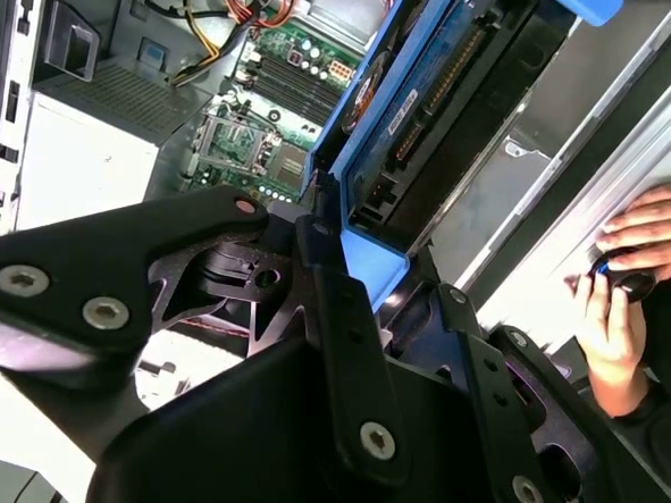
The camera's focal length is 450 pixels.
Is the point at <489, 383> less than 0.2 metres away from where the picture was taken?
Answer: Yes.
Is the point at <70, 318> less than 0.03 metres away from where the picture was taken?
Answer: No.
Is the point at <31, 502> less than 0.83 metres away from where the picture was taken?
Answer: No.
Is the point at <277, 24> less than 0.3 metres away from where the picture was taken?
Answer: No.
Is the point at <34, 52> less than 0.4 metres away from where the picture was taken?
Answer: Yes.
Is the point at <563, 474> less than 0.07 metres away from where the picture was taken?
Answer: No.
